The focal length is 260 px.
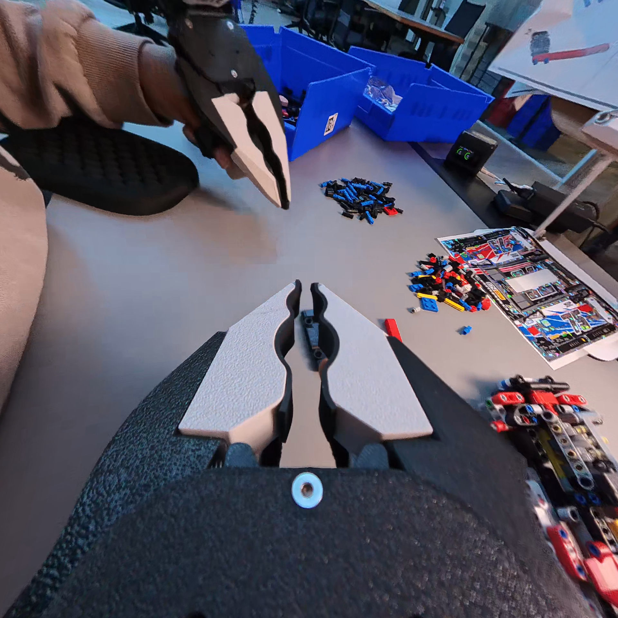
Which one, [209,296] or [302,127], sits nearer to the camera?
[209,296]

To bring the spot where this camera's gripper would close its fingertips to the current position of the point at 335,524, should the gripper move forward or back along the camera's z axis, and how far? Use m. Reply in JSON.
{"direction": "back", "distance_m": 0.107}

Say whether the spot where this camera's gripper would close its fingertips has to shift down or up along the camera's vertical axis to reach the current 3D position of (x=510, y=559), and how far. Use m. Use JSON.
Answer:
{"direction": "down", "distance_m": 0.055}

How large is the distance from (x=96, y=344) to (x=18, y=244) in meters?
0.092

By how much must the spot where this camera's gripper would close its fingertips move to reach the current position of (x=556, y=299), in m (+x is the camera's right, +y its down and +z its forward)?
(0.317, 0.002, 0.180)

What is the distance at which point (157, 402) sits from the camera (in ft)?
0.231

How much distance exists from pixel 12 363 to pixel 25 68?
10.77 inches

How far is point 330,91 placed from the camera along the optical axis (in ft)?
1.243

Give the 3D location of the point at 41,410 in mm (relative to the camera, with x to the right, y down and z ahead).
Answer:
(-159, 60, 154)

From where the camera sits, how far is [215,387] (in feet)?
0.245

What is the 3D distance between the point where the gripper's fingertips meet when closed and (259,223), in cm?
18.2

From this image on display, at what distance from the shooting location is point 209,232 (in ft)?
0.900

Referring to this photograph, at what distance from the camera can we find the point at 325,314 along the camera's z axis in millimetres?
106

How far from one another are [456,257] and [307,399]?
0.291 meters

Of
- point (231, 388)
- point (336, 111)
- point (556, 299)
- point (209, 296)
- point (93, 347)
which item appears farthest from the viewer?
point (336, 111)

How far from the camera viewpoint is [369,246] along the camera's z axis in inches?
12.77

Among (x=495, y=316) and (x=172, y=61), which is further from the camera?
(x=495, y=316)

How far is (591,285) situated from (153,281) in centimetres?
57.6

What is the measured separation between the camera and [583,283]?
1.154 ft

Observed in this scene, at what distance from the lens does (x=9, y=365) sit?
0.155m

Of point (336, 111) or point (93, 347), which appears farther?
point (336, 111)

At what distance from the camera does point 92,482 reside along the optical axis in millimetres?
55

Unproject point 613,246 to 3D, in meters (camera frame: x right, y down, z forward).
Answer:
(2.587, -0.533, 2.206)

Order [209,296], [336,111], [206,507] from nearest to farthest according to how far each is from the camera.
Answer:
[206,507] → [209,296] → [336,111]

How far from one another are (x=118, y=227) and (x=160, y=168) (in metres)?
0.091

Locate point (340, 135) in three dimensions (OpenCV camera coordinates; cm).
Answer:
(6.4, -35.0, 52.3)

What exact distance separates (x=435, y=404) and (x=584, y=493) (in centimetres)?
18.9
